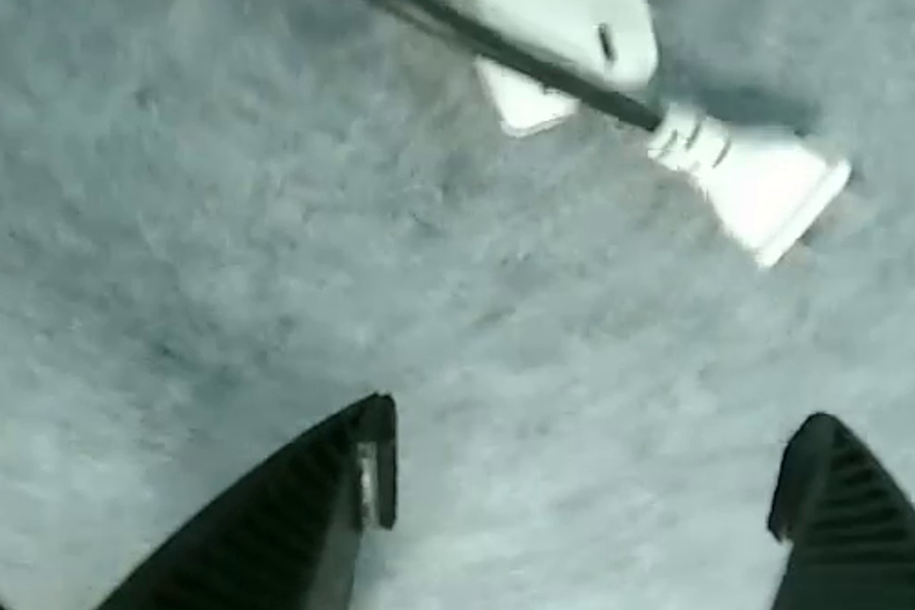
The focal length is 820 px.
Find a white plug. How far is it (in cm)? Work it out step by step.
Location: (765, 184)
Edges: (691, 107), (813, 223)
Apparent span = sqrt((813 - 691)**2 + (223 - 107)**2) = 168 px
Actual span ~ 3.2 cm
Depth = focal length * actual span / apparent span = 820 * 3.2 / 168 = 15.6 cm
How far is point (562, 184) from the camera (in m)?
0.168
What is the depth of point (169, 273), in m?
0.175
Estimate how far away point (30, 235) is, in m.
0.172
